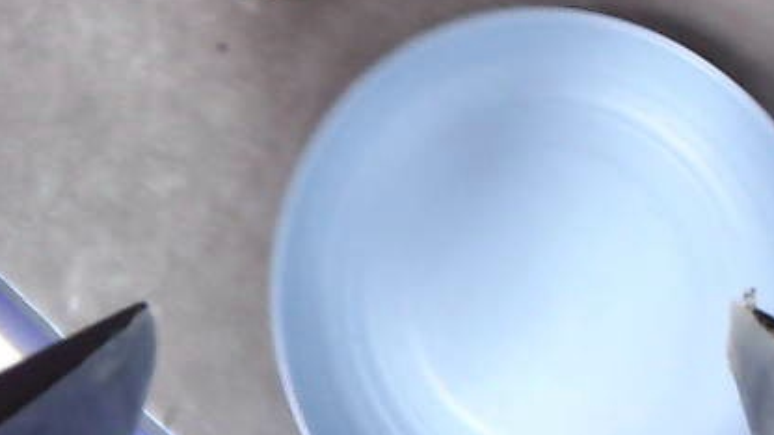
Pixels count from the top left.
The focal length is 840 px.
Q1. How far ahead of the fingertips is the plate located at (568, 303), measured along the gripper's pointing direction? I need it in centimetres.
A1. 15.1

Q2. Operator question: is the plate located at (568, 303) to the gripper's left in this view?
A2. Nope.

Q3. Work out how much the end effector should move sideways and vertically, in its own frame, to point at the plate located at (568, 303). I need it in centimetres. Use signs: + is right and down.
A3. [4.2, 8.5]

